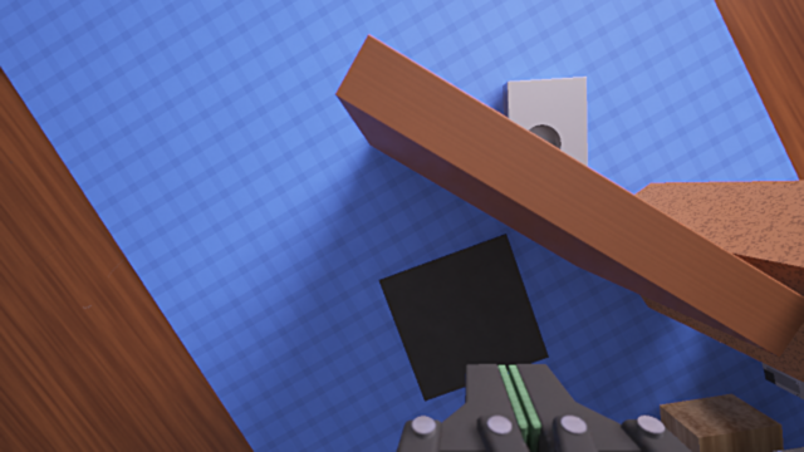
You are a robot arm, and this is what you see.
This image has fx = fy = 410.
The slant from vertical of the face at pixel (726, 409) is 0°.
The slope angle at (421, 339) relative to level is 0°.
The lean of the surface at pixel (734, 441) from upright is 90°.
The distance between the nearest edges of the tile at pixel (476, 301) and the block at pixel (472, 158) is 0.2 in.
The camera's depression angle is 84°.
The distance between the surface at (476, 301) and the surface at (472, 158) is 6.9 in.
